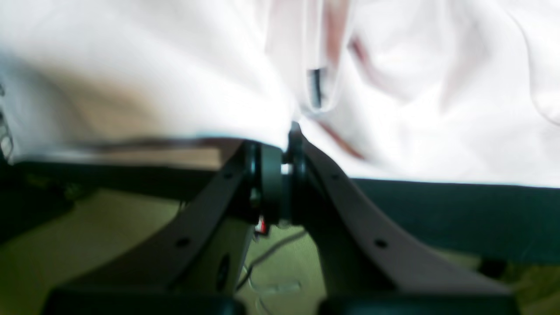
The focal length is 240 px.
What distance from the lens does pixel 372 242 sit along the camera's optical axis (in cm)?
5.8

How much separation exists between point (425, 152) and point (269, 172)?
9.0cm

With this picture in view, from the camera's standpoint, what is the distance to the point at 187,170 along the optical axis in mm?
148

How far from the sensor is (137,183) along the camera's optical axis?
0.503 feet

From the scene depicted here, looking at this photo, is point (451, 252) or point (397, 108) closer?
point (397, 108)

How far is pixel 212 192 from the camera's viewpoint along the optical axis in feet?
0.26

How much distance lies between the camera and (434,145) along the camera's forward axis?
0.423 feet

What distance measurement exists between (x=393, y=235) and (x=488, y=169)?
0.12 metres

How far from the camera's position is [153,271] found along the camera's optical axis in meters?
0.05

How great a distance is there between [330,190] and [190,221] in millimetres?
43

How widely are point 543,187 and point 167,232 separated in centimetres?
22.4

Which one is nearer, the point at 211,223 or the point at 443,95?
the point at 211,223

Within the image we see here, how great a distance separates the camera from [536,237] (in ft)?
0.55

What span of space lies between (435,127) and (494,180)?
0.05 meters

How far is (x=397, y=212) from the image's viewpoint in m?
0.17

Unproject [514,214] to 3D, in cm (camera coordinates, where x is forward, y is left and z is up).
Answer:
(16.3, -16.1, -3.9)

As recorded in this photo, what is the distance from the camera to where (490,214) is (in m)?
0.16

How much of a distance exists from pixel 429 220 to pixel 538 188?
7.2 centimetres

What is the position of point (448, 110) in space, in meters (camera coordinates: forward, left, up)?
(0.124, -0.087, 0.025)

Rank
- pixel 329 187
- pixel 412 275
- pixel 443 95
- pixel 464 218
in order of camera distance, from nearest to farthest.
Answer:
pixel 412 275, pixel 329 187, pixel 443 95, pixel 464 218

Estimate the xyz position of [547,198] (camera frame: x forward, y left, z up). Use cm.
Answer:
(15.9, -18.0, -2.8)

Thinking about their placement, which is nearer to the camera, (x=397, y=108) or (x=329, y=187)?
(x=329, y=187)

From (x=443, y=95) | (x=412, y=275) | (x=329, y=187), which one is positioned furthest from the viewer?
(x=443, y=95)
